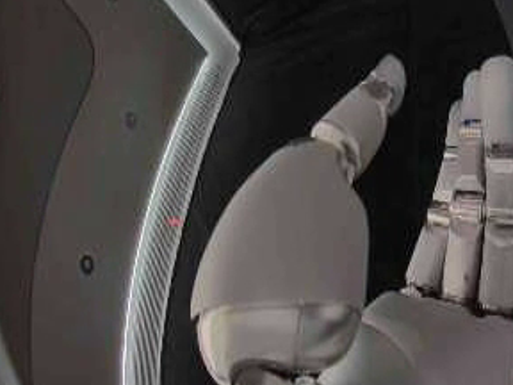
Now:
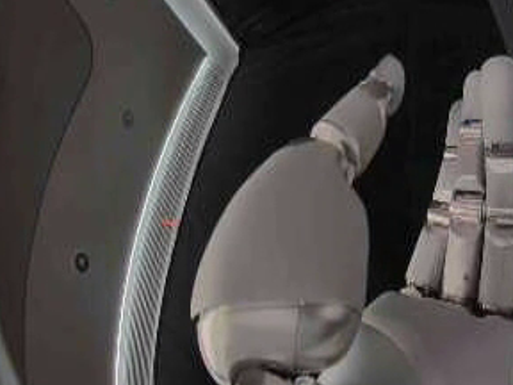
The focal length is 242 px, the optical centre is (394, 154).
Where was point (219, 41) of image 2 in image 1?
[220, 40]
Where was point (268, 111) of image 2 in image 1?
[269, 108]
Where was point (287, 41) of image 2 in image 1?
[288, 38]
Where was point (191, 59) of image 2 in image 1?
[192, 59]
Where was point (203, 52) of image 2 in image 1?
[204, 52]
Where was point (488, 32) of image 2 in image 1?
[490, 21]
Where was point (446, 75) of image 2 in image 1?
[448, 68]
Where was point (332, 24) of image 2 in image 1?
[332, 19]
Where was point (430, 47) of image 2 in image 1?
[431, 39]
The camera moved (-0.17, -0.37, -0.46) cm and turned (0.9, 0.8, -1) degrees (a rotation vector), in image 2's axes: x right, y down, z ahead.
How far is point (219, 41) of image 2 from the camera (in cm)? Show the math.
Match in image 1: (220, 40)
Lens distortion: too large to triangulate
Estimated depth ~ 124.6 cm
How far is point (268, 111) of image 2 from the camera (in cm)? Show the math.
Match in image 1: (269, 108)
Lens distortion: too large to triangulate
Estimated depth ~ 107.3 cm
